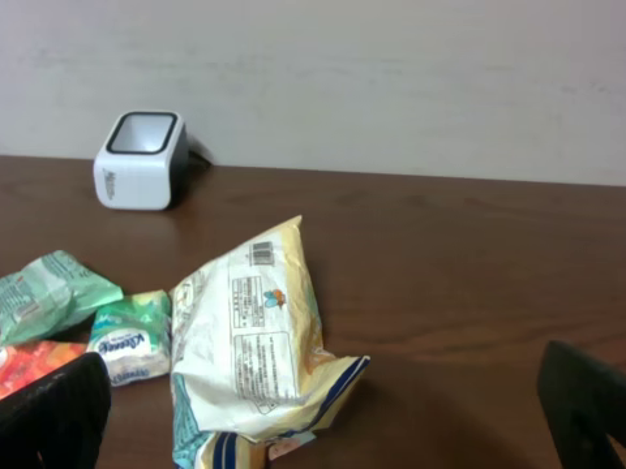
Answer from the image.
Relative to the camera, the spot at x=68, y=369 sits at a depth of 82 millimeters.
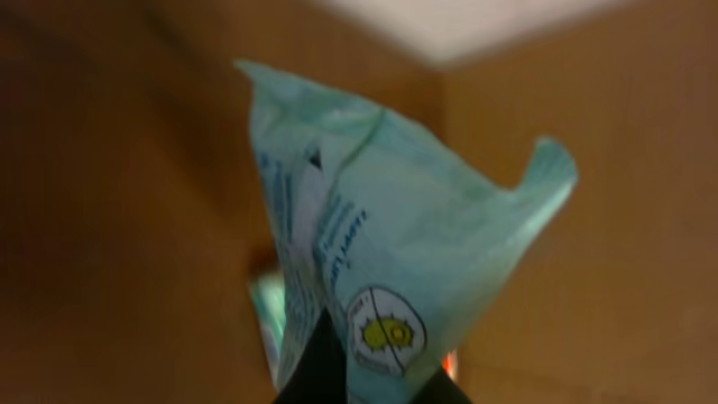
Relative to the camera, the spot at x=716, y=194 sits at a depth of 392 millimeters.
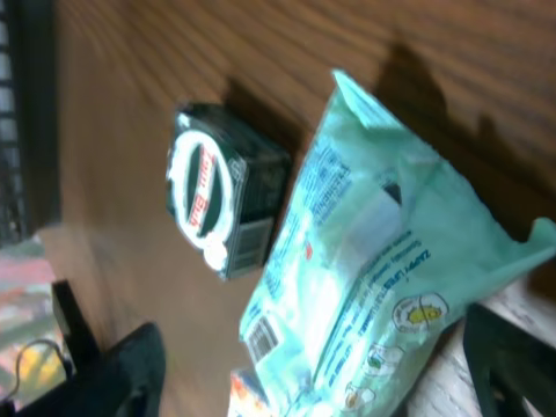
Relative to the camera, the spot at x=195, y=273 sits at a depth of 251 millimeters.
